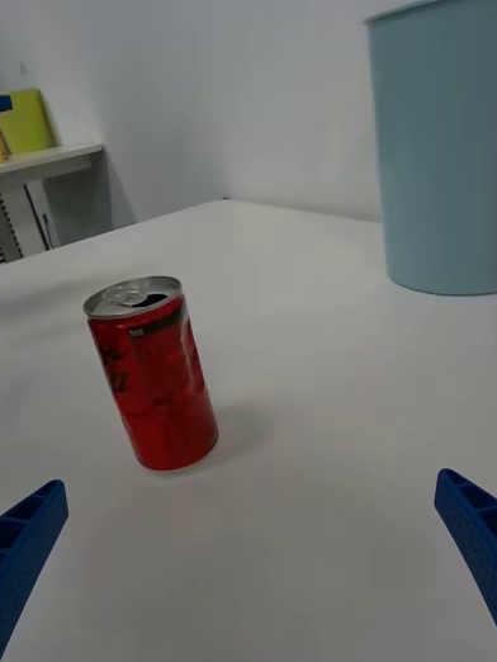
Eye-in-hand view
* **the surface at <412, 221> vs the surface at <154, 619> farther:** the surface at <412, 221>
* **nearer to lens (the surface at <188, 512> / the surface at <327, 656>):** the surface at <327, 656>
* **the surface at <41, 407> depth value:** 37.9 centimetres
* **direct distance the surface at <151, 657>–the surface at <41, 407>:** 23.6 centimetres
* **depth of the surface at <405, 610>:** 18.8 centimetres
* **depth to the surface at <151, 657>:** 18.8 centimetres
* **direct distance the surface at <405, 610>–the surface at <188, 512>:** 11.4 centimetres
